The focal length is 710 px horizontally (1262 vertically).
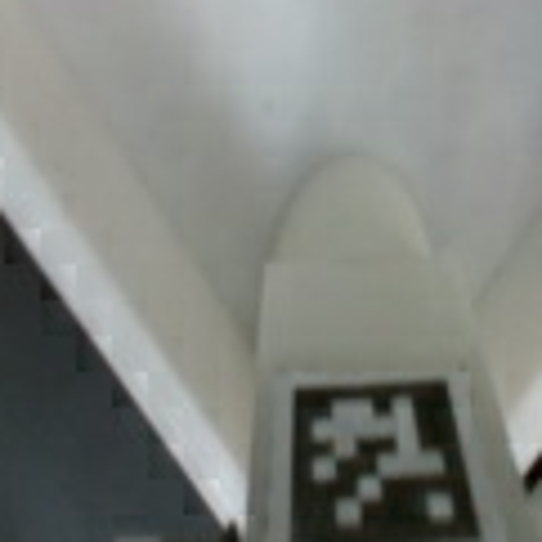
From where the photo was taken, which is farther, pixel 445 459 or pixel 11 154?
pixel 11 154

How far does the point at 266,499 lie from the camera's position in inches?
2.83

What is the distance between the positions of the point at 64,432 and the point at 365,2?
0.079 m

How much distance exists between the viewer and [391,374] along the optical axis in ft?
0.272

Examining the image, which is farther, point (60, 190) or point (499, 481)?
point (60, 190)

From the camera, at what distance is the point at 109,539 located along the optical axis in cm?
15.8

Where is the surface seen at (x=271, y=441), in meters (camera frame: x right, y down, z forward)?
(0.000, 0.010, 0.077)

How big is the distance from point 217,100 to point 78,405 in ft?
0.158

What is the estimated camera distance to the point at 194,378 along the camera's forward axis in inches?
4.70

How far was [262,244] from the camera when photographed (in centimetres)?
13.8

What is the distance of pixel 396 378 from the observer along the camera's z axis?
0.269 feet

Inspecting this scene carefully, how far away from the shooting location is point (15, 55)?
118 mm

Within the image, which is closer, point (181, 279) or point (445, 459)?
point (445, 459)

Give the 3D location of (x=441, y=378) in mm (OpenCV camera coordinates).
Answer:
(20, 7, 81)

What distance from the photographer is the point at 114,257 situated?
0.115 m

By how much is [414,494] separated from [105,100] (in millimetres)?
83

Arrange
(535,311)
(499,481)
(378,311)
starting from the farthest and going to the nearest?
(535,311) → (378,311) → (499,481)

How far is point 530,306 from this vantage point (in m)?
0.124

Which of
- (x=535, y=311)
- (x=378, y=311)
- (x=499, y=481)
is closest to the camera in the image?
(x=499, y=481)

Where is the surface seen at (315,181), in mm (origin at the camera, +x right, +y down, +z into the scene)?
(8, -9, 132)

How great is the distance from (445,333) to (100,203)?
0.060 meters

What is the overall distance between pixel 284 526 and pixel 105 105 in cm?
7.8

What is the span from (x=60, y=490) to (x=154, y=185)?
4.6cm
